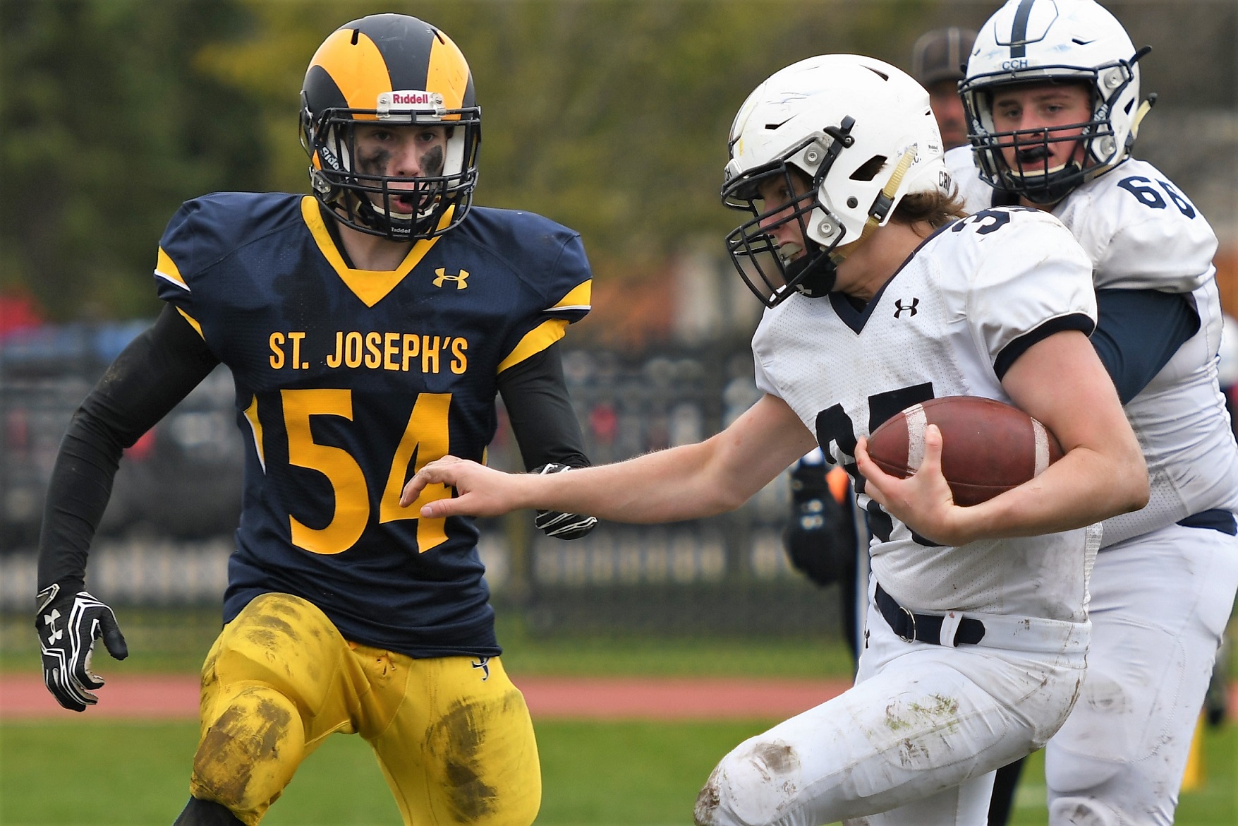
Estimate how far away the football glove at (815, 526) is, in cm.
1650.0
